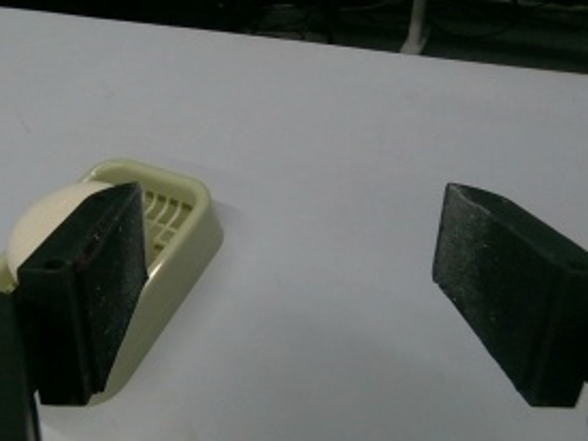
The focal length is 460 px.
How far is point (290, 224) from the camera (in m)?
0.269
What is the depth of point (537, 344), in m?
0.071
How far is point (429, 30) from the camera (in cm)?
158.3
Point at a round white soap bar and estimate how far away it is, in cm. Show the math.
Position in the image: (47, 214)
Endpoints: (7, 259), (85, 181)
Apparent size = √((85 − 7)² + (259 − 181)²) = 110 px
True size ≈ 5.1 cm
Depth = focal length × true size ÷ apparent size = 460 × 5.1 ÷ 110 = 21.3 cm
